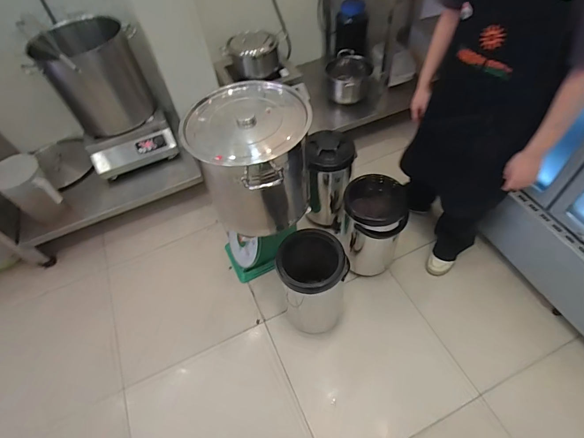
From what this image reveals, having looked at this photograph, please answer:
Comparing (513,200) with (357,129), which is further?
(357,129)

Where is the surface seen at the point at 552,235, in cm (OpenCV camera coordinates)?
(89.3, 5.8, 117.5)

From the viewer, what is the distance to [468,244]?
142.1 centimetres

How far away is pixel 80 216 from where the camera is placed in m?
1.70

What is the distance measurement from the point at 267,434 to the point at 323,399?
0.24 meters

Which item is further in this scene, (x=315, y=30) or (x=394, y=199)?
(x=315, y=30)

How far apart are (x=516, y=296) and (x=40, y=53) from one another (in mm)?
2203

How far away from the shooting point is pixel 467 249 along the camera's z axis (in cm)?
145.8

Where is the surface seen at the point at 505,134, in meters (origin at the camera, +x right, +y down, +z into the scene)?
(0.591, -0.234, 0.949)

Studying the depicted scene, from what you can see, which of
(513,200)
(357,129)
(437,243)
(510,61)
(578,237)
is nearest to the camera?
(510,61)

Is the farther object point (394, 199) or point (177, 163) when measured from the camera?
point (177, 163)

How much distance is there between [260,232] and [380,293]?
0.58 metres

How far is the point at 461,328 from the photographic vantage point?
1.45m

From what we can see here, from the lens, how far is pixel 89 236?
177.2cm

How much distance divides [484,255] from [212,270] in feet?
3.95

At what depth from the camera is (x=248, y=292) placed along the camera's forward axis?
60.15 inches

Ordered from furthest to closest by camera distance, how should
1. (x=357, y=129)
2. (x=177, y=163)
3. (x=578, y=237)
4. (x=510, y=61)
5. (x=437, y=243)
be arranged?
(x=357, y=129)
(x=177, y=163)
(x=437, y=243)
(x=578, y=237)
(x=510, y=61)

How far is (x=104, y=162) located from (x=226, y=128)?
84.8 centimetres

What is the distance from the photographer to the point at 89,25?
1.47m

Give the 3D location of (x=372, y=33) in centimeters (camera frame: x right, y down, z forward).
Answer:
(49.1, -112.9, 208.9)

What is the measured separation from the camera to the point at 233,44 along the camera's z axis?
5.833 feet

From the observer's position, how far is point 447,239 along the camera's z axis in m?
1.48

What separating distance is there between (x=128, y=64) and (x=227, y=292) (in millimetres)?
1117
